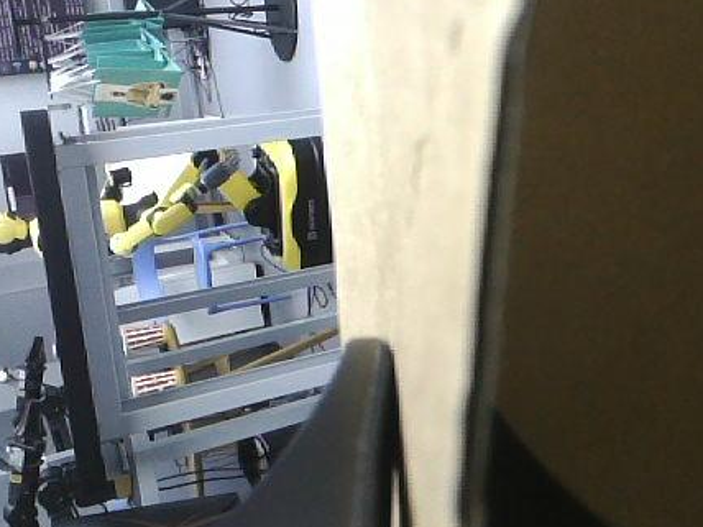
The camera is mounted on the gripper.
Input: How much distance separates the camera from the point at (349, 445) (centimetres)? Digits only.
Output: 8.8
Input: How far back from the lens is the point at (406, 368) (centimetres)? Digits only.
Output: 10.4
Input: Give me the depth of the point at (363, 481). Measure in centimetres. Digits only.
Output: 8.1
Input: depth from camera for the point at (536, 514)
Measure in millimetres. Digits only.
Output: 74
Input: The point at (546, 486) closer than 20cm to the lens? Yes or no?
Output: yes
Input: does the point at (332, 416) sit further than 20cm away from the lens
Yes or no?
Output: no
